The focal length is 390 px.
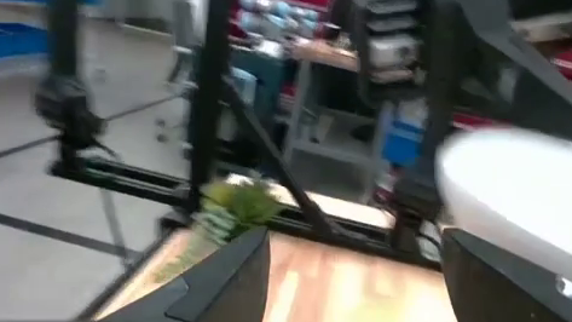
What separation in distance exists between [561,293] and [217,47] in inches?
22.59

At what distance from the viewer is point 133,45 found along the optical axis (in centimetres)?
564.0

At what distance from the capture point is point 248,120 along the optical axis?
621 mm

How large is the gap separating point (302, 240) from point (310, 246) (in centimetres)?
2.1

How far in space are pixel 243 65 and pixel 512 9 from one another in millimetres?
2262

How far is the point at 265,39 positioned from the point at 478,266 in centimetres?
250.0

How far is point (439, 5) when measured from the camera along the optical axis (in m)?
0.179

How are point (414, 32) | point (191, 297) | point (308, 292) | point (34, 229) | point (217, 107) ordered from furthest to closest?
point (34, 229) > point (217, 107) > point (308, 292) > point (414, 32) > point (191, 297)

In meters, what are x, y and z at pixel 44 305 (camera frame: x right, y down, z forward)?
(-0.898, 0.540, 1.516)

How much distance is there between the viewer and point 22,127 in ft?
9.876

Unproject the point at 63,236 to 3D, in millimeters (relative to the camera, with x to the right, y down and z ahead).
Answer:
(-1039, 356, 1913)

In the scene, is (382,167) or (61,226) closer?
(61,226)

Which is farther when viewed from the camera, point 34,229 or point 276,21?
point 276,21

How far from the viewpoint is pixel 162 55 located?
5503mm

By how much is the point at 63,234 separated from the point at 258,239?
2137 millimetres

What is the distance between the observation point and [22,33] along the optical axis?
3.538m

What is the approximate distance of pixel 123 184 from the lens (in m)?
0.712

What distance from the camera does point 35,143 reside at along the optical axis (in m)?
2.808

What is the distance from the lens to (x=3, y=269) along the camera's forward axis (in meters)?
1.663

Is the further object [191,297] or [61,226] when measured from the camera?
[61,226]

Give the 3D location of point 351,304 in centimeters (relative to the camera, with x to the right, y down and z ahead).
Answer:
(9.0, 19.7, 52.5)

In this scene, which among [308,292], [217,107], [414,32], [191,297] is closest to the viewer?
[191,297]

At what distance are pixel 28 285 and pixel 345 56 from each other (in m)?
1.914
